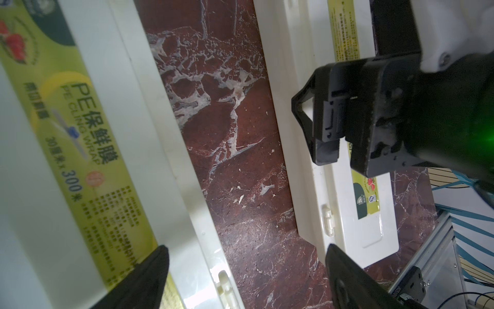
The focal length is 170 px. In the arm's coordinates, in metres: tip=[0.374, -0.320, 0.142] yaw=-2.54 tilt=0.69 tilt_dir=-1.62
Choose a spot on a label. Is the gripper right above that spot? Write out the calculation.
Label: pixel (91, 190)
Where the gripper would land: (226, 232)
Offset right in the image ≈ -0.076 m
Offset up in the image ≈ 0.033 m
Image right, in the arm's axes = (cos(yaw), sin(yaw)) = (cos(-2.54), sin(-2.54)) = (-0.824, -0.566)
Image up, in the arm's axes = (-sin(yaw), cos(yaw)) = (0.566, -0.824)
Move = offset right · image right + offset up · image up = -0.076 · (-0.824, -0.566) + 0.033 · (0.566, -0.824) = (0.081, 0.016) m
New position = tip + move = (0.374, -0.320) + (0.081, 0.016) = (0.455, -0.304) m
Distance to move = √(0.081² + 0.016²) = 0.083 m
Lined up (within 0.02 m)? 0.083 ≥ 0.02, so no
